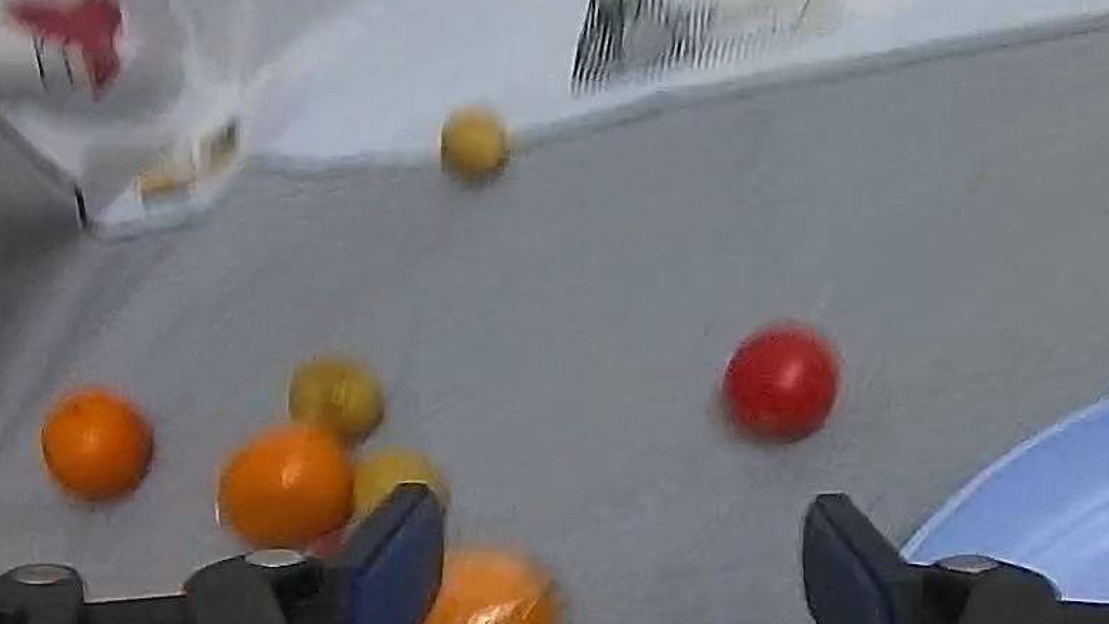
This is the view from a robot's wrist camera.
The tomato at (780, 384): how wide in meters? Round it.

0.03 meters

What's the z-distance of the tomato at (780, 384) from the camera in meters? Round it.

0.29 meters

